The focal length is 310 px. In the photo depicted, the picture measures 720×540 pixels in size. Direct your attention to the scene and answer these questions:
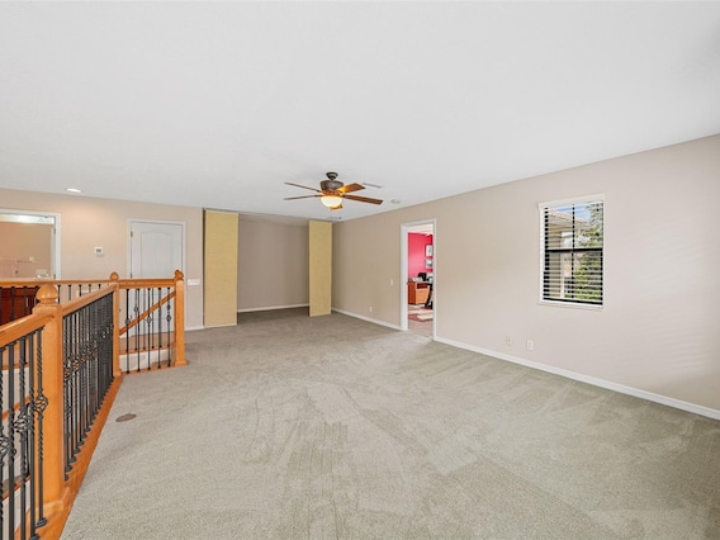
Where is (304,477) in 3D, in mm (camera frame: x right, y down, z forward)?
(-350, 1335, 2012)

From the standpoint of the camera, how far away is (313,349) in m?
4.93

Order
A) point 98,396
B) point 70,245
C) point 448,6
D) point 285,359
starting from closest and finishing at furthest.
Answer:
point 448,6, point 98,396, point 285,359, point 70,245

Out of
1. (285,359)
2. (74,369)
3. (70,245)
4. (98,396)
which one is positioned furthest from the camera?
(70,245)

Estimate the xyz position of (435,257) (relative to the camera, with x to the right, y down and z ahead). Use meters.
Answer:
(1.32, -0.21, 5.36)

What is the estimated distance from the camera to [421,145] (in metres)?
3.02

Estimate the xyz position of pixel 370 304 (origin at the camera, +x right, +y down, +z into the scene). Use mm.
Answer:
(268, 807, 7191)

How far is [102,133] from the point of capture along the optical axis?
284 cm

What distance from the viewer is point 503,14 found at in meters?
1.46

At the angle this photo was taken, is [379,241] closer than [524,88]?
No

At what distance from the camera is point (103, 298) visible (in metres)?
3.24

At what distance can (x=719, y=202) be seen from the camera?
2.67 metres

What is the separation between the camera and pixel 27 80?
205 cm

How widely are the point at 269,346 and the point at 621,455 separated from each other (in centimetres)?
444

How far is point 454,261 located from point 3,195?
7085 mm

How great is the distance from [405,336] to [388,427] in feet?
10.6

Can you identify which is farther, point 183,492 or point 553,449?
point 553,449

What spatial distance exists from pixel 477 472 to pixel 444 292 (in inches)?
133

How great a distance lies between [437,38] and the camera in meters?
1.62

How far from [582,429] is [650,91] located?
259 centimetres

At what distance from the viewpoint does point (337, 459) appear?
219cm

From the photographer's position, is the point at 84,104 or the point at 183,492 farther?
the point at 84,104

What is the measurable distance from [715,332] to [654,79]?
7.54 ft
